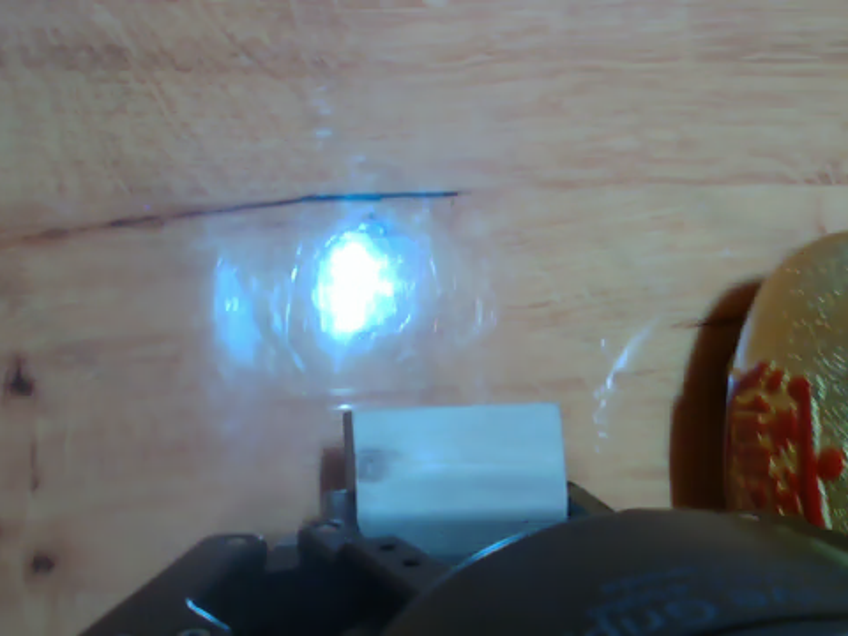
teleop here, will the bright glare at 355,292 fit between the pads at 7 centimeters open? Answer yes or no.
yes
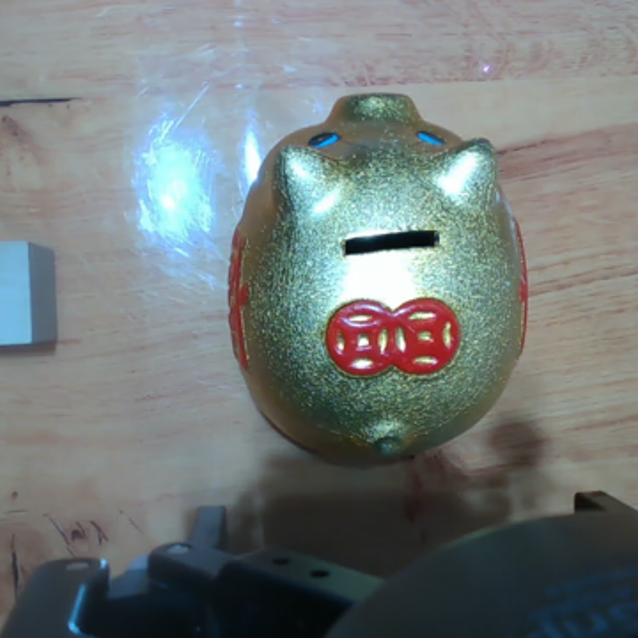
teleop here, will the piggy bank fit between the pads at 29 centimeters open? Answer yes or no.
yes
